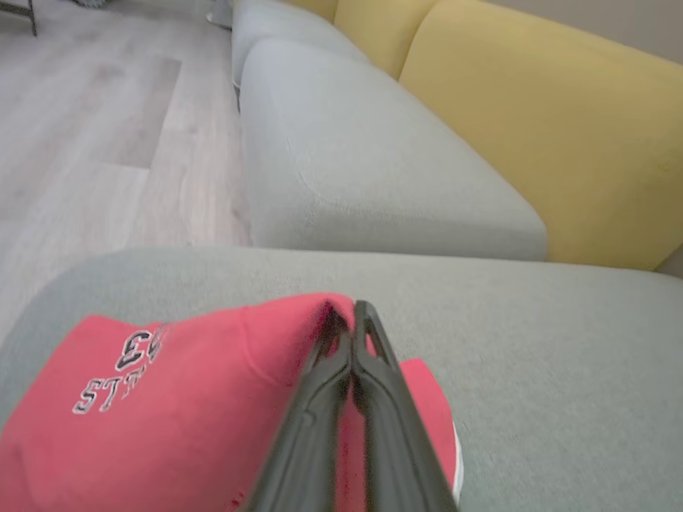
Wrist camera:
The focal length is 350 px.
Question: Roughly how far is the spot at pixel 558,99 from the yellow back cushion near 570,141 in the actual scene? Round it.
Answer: ~12 centimeters

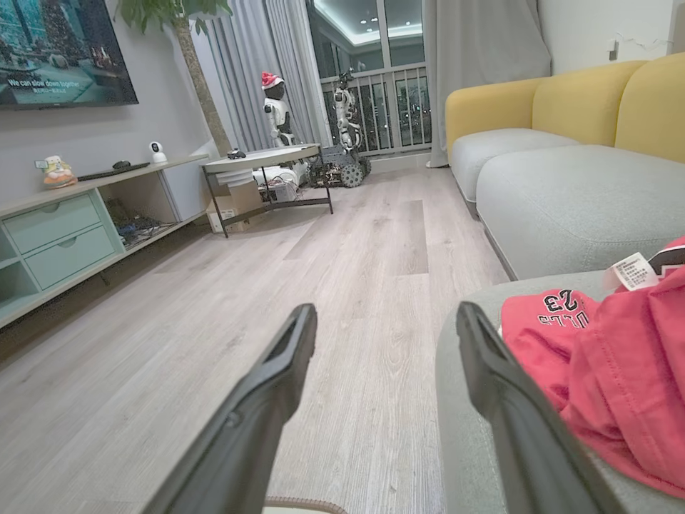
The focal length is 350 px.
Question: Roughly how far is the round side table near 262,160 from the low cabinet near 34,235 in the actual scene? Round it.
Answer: ~113 centimeters

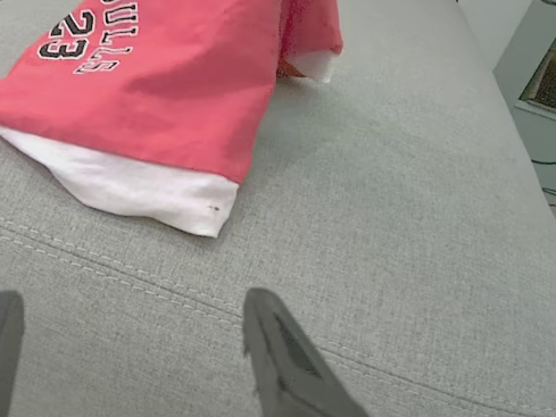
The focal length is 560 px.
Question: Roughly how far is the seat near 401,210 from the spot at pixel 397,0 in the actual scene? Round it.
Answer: ~62 centimeters

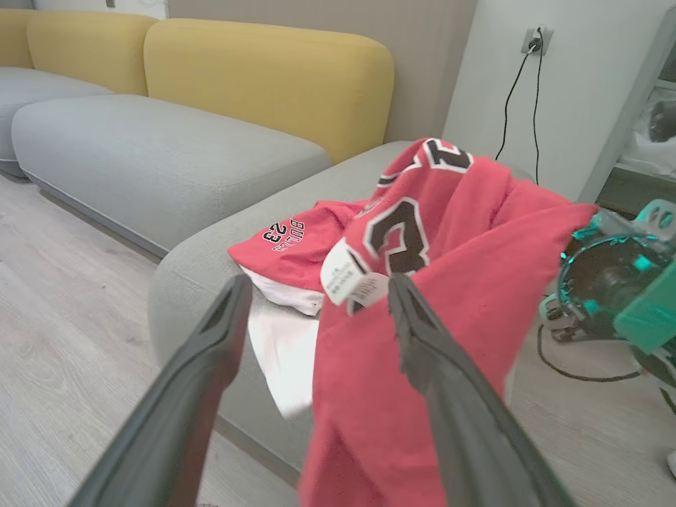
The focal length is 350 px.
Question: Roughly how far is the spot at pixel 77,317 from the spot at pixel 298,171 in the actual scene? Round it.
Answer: ~71 centimeters

